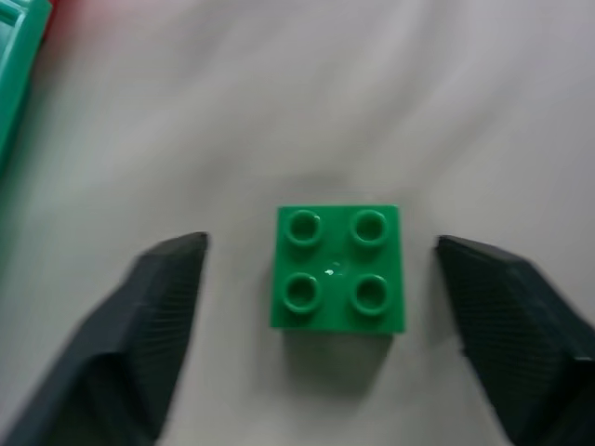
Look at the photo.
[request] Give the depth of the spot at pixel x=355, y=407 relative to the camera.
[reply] 0.10 meters, roughly.
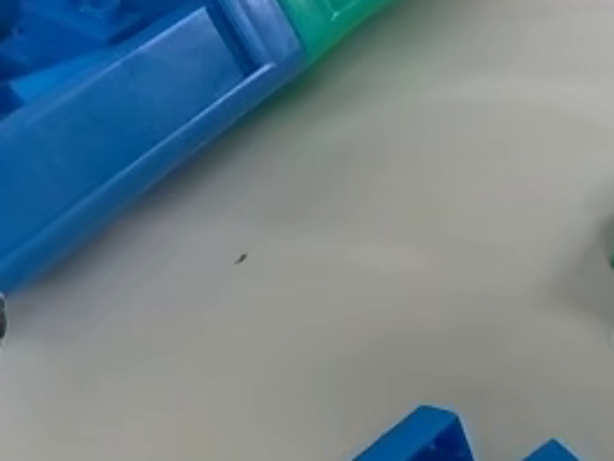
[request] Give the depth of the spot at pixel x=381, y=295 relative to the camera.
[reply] 0.21 meters, roughly.
